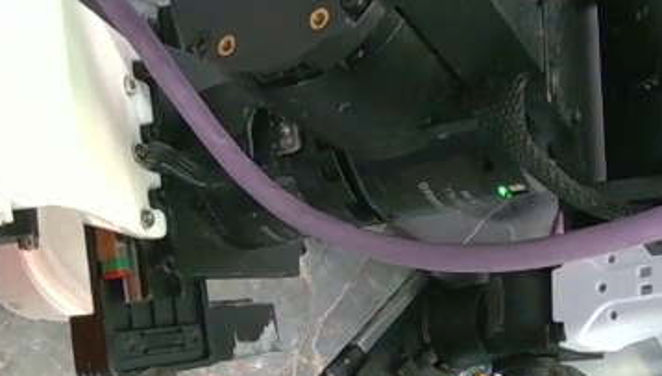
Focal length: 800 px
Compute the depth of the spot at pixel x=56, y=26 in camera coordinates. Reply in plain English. Around 20.5 cm.
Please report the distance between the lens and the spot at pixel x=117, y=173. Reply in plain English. Roughly 22.1 cm from the viewpoint.
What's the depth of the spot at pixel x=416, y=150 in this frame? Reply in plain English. Roughly 21.1 cm from the viewpoint.
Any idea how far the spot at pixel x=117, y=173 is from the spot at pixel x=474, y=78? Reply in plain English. Around 10.0 cm.
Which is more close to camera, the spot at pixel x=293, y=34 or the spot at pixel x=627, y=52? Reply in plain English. The spot at pixel x=293, y=34 is nearer the lens.
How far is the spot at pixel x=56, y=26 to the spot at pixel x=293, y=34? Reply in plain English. Looks like 7.7 cm.
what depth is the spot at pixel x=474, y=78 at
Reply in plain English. It's roughly 18.3 cm from the lens.
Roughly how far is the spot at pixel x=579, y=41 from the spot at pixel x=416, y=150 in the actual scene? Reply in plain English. Somewhere around 5.0 cm.
